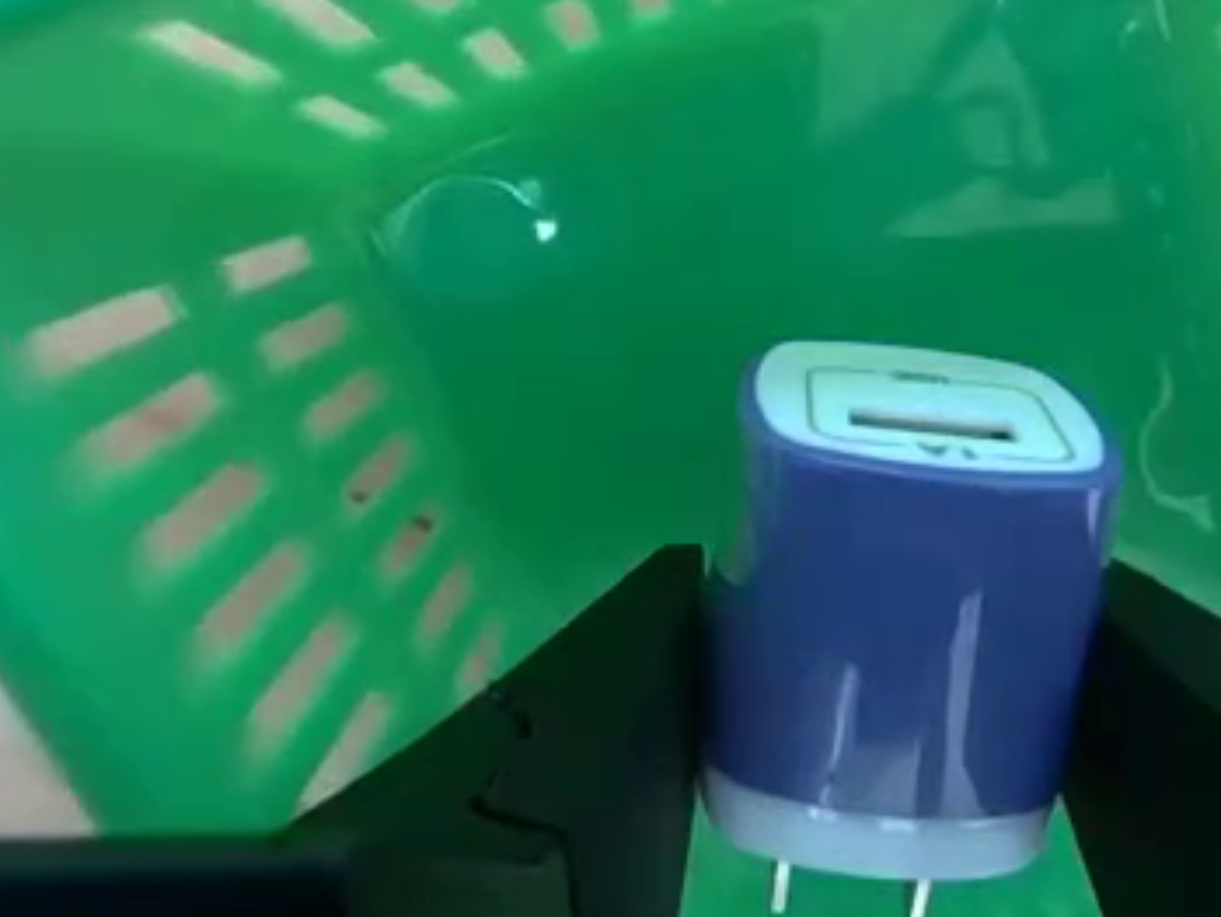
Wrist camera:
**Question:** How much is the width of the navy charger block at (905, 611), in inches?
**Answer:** 1.1 inches.

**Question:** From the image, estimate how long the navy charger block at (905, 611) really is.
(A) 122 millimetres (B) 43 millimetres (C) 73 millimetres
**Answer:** (B)

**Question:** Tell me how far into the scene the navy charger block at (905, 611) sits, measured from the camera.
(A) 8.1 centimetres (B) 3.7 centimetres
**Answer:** (A)

